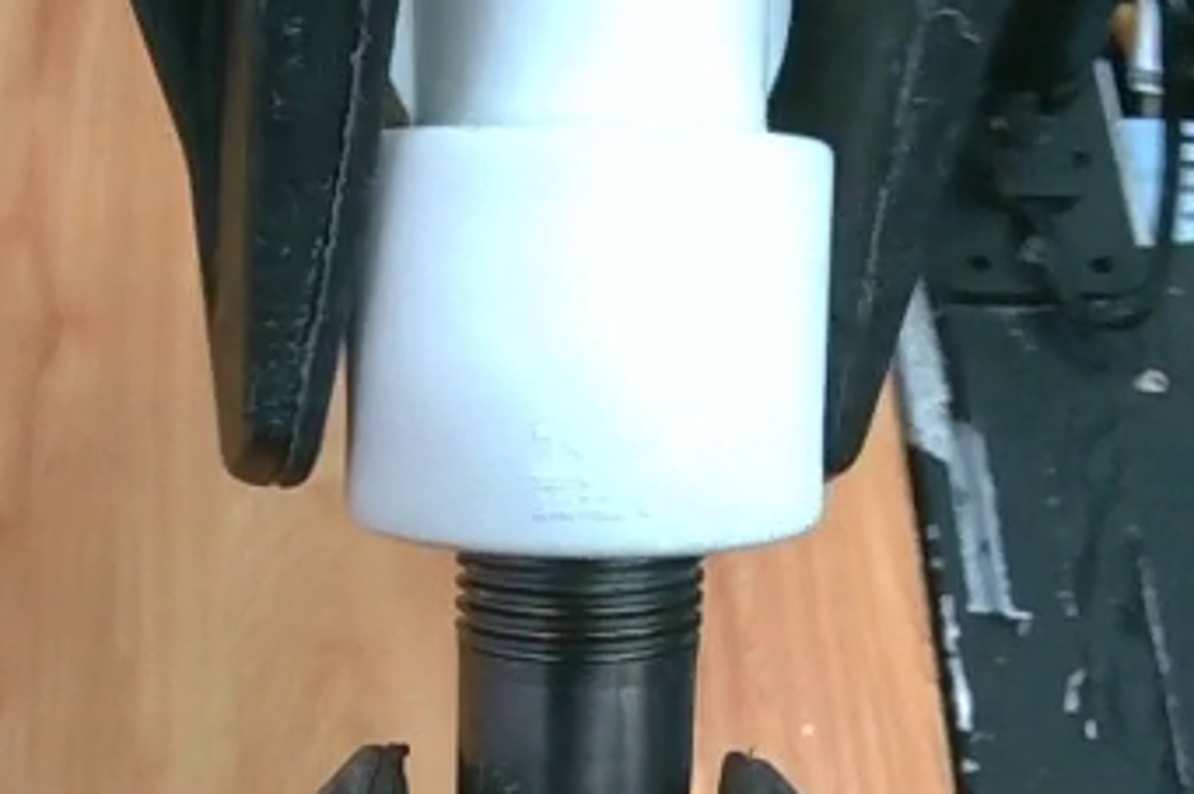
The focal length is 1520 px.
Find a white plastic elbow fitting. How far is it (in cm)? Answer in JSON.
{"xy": [597, 281], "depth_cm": 10.1}
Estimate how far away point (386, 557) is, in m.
0.423
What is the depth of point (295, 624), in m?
0.412
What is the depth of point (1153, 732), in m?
0.429
